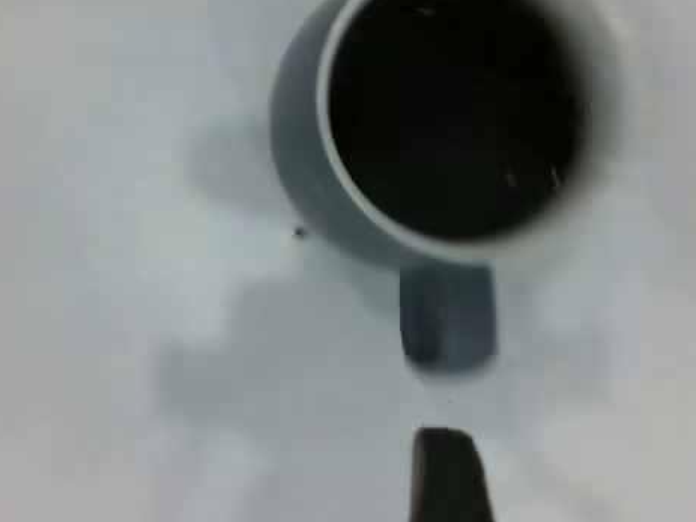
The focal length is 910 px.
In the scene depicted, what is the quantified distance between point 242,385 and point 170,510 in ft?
0.168

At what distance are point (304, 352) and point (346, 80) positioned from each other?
9.8cm

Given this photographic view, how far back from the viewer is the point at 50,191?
0.305 meters

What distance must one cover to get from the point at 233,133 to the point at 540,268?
0.121 meters

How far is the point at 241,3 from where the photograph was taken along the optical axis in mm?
308

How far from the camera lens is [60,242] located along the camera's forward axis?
1.009 ft

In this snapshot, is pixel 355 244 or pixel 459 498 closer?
pixel 459 498

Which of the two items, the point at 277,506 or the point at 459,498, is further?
the point at 277,506

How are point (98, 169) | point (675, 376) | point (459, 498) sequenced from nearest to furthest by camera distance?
1. point (459, 498)
2. point (98, 169)
3. point (675, 376)

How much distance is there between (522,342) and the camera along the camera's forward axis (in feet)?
1.114

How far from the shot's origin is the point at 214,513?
1.076ft

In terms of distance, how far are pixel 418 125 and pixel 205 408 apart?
126 millimetres

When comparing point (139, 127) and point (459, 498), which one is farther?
point (139, 127)

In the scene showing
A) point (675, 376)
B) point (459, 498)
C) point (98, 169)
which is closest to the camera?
point (459, 498)

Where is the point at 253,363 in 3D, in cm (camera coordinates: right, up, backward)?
(-3.4, -3.6, -32.4)

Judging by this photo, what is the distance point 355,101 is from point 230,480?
5.60 inches

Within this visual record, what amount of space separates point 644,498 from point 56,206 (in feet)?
0.788

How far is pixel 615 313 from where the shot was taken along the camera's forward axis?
34.4cm

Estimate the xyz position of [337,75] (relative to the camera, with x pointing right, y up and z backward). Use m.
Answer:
(-0.004, 0.065, -0.320)

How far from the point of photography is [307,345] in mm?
326

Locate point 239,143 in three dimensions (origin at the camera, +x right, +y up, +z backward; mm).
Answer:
(-37, 41, -314)

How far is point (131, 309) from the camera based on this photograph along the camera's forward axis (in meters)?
0.314

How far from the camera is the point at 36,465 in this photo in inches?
12.42
